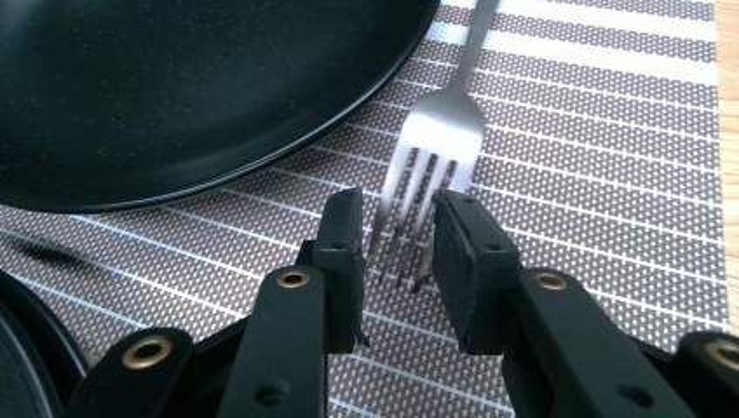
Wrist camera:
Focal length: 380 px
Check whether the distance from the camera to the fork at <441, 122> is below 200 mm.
Yes

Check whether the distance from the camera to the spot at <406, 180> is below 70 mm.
No

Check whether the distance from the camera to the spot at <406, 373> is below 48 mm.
No

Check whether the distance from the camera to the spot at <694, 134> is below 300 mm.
Yes

